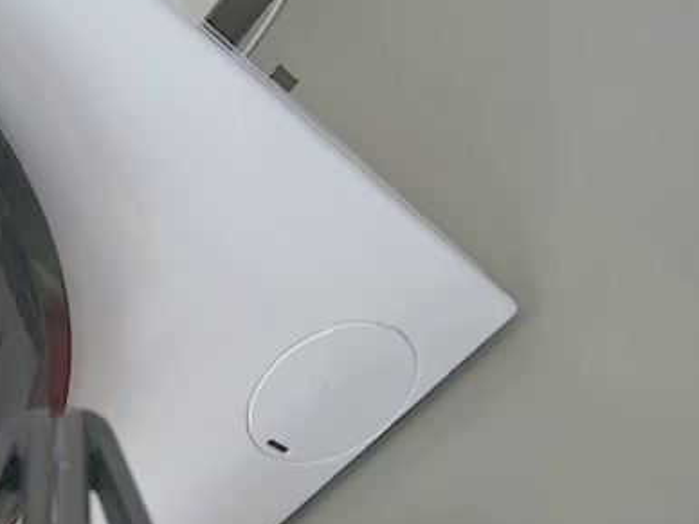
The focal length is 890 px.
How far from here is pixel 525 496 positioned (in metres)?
0.568

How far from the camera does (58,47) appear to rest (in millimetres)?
369

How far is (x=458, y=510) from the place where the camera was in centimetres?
58.6

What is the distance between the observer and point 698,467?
52.6 cm

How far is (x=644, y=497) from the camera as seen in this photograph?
53.3 centimetres

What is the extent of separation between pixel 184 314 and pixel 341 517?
227 mm

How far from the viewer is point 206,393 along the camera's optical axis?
51.1cm

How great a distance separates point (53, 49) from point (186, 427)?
245 millimetres

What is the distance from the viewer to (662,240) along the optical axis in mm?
597

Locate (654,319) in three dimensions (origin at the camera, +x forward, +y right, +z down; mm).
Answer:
(578, 163, 34)

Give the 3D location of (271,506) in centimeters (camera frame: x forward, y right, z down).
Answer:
(58.6, -4.8, 15.9)

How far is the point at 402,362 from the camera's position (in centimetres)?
56.1

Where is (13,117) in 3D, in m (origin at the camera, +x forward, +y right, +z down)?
(0.373, -0.143, -0.065)

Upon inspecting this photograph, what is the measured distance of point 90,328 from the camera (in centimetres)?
45.2
